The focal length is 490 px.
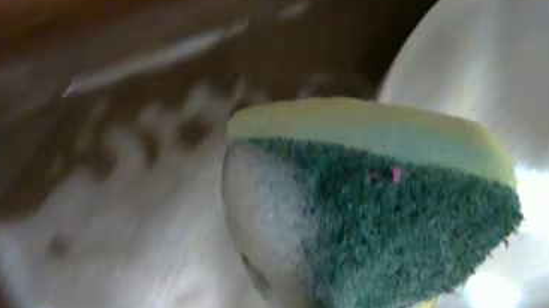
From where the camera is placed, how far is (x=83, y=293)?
0.19m

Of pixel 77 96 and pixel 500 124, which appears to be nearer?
pixel 77 96

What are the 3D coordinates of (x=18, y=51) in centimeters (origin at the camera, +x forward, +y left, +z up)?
(17.6, 8.4, 3.4)

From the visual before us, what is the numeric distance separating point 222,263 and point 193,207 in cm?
2.6

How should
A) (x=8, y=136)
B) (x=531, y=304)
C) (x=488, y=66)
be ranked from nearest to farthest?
(x=8, y=136), (x=488, y=66), (x=531, y=304)

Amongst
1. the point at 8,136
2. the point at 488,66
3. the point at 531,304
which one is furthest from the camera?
the point at 531,304

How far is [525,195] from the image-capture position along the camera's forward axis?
0.704 ft

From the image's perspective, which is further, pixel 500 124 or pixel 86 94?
pixel 500 124

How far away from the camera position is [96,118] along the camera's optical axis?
0.596 feet

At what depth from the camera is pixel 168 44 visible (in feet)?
0.59

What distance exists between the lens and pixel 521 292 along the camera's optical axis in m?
0.22

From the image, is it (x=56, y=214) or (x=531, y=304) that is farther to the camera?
(x=531, y=304)

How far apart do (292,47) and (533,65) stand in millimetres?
109

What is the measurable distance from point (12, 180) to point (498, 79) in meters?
0.19

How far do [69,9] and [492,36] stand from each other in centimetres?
16.1

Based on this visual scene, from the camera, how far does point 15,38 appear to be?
176 millimetres

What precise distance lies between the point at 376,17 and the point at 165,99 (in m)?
0.09

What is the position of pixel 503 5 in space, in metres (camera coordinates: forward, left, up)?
(0.193, -0.095, 0.062)

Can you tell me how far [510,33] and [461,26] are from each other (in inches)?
1.07

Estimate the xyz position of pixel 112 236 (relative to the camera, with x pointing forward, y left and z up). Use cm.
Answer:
(18.9, 5.9, -3.1)

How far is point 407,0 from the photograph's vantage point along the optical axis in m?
0.19

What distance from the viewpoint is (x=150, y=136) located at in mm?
185

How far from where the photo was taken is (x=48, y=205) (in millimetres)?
184
